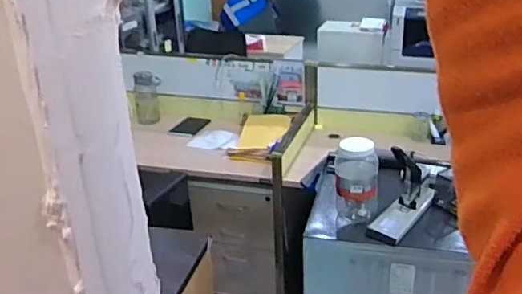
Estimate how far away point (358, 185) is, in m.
1.280
